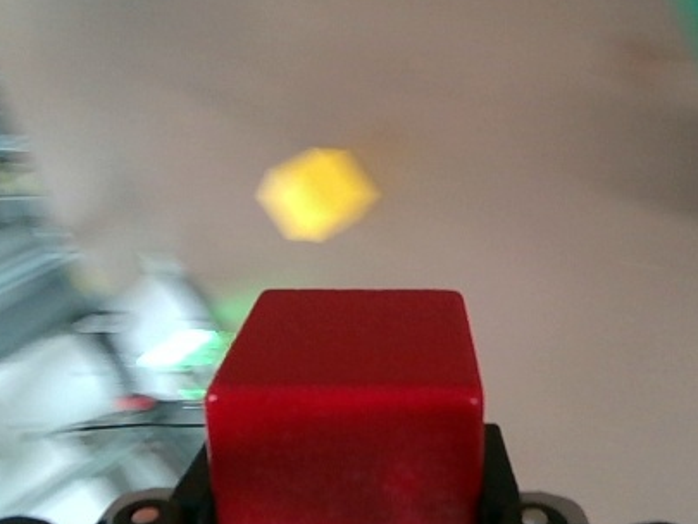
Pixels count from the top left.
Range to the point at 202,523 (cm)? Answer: 12.8 cm
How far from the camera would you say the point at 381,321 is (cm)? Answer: 15.2 cm
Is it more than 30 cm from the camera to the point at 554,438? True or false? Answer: true
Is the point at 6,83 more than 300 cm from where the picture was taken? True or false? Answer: false
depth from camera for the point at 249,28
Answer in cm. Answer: 55.3 cm
